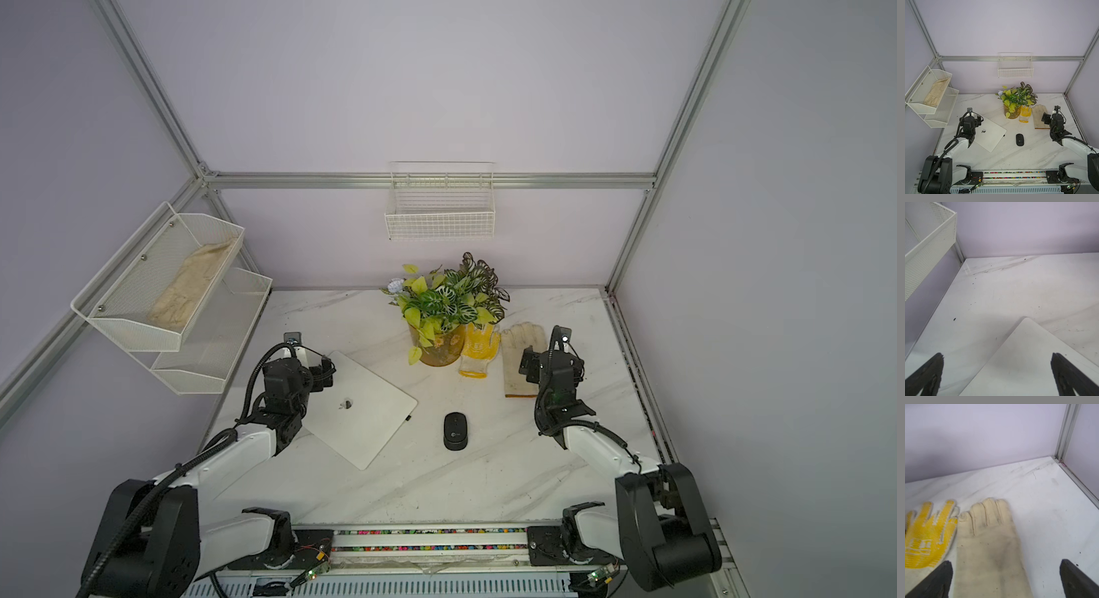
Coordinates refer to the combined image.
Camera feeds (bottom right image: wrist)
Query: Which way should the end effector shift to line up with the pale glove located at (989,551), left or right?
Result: left
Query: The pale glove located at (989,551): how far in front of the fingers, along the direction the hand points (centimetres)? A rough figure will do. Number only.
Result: 10
